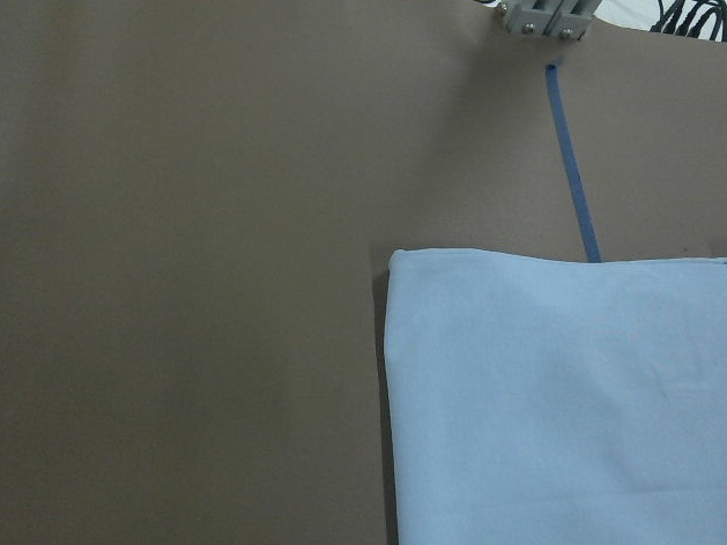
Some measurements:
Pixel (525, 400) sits 12.0 inches from the camera.
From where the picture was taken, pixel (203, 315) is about 11.5 inches away.
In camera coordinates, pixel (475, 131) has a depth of 15.1 inches.
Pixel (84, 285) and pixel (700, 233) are 15.9 inches apart.
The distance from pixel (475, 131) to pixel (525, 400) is 7.5 inches.
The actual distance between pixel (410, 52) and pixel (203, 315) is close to 9.9 inches.
